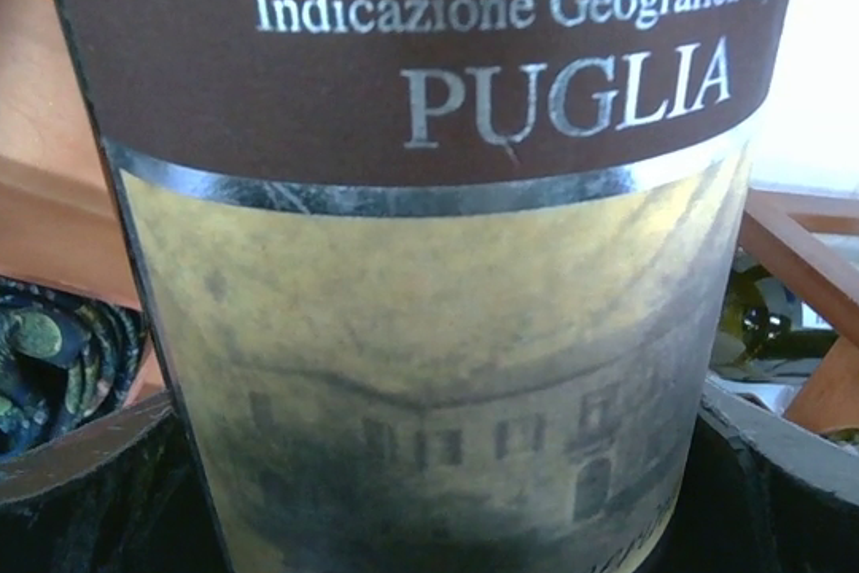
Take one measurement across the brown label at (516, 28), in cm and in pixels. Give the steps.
Actual size ≈ 6.2 cm
Edge pixels: (69, 28), (780, 28)
Size in the image = 780 - 69 = 711 px
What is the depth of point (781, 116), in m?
0.36
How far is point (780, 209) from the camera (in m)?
0.33
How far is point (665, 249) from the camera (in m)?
0.06
